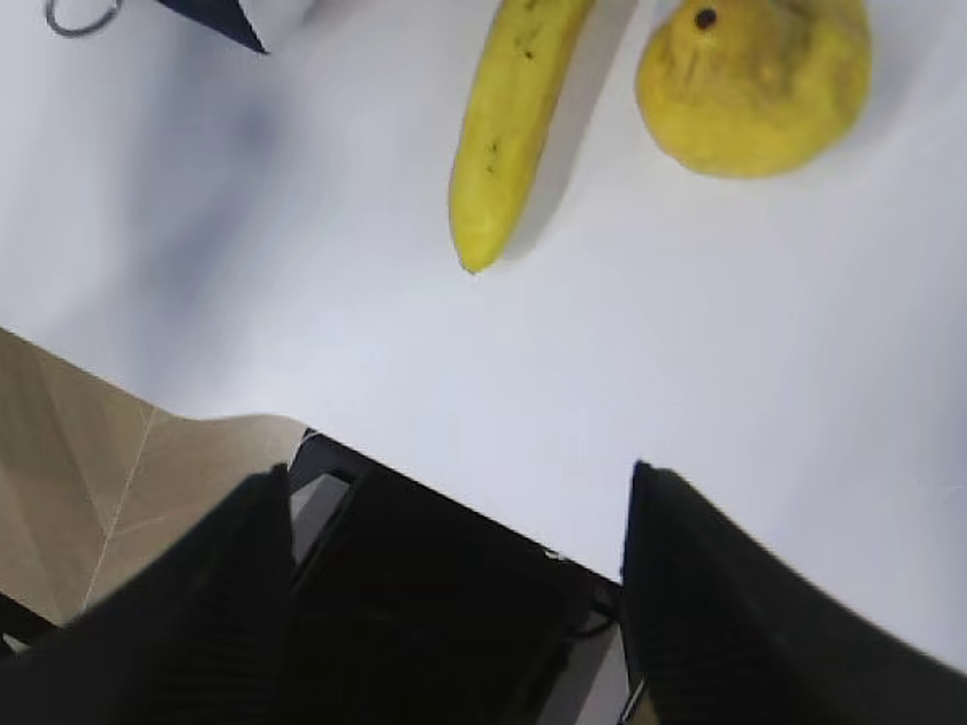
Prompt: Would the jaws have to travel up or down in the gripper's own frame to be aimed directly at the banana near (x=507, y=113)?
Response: up

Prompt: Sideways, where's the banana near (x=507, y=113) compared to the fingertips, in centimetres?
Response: right 2.3

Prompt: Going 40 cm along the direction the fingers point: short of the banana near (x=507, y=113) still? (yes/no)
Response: No

